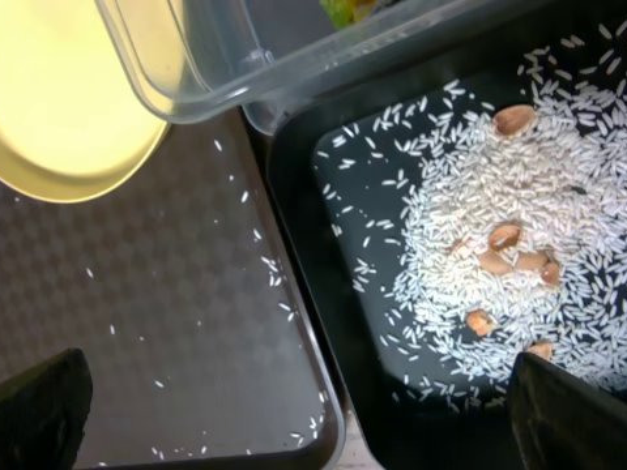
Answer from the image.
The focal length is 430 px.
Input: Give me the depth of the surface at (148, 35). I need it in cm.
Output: 14.3 cm, roughly.
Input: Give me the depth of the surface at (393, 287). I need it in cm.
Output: 22.8 cm, roughly.
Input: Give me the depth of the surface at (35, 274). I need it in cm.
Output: 29.4 cm, roughly.
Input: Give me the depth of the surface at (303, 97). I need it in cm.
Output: 20.8 cm, roughly.
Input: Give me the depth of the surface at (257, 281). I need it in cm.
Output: 24.7 cm, roughly.
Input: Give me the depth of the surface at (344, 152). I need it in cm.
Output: 21.9 cm, roughly.
